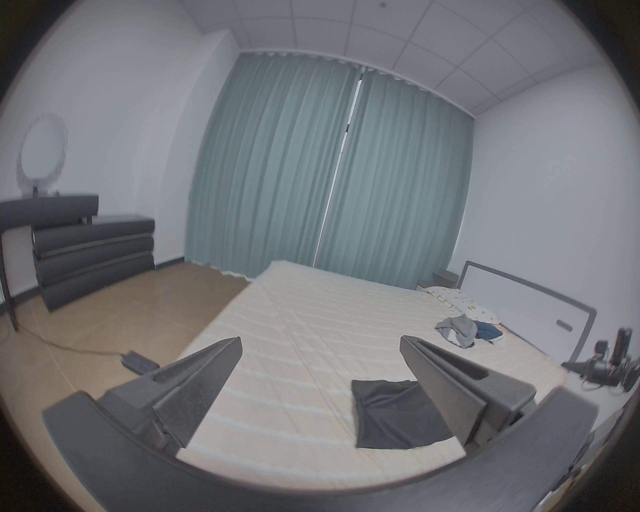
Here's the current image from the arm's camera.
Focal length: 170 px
Taking depth into account, point (x=410, y=206) and point (x=300, y=179) are 4 ft apart.
Measured from the camera, point (x=306, y=160) is 5 ft away.
Of point (x=382, y=294) and point (x=460, y=172), the one nearer the lens is point (x=382, y=294).
The camera sees point (x=410, y=206) at a depth of 6 ft.
The camera depth at point (x=331, y=217) is 6 ft.
